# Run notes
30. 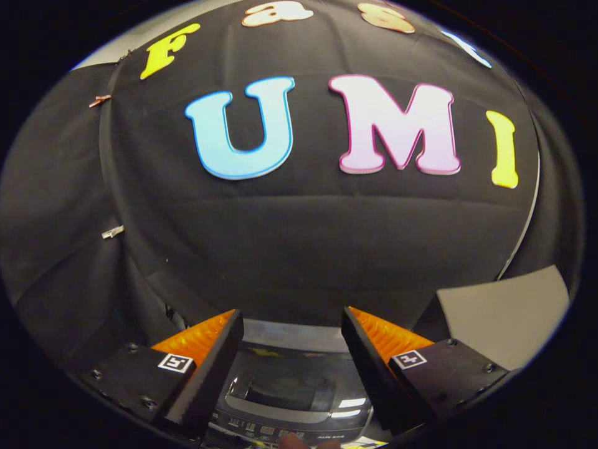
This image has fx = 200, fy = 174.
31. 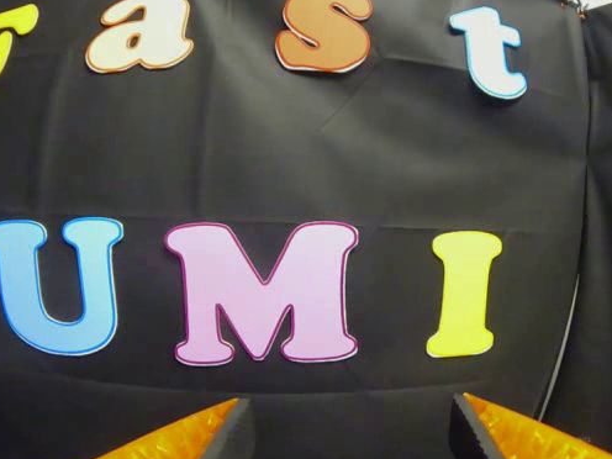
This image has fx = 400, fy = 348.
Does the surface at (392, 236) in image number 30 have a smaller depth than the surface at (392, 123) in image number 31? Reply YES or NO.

YES

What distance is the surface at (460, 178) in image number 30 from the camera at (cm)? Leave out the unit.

43.2

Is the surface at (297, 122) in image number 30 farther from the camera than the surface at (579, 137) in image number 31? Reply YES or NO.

NO

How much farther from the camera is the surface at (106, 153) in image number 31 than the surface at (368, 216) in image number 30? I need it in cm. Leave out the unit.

16.4

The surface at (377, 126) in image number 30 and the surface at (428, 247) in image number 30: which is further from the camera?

surface at (428, 247) in image number 30

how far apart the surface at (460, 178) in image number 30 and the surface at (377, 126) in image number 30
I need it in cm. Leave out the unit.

29.2

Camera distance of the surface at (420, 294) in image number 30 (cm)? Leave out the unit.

63.6

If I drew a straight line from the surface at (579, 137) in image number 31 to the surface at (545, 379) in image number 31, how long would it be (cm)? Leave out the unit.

69.8

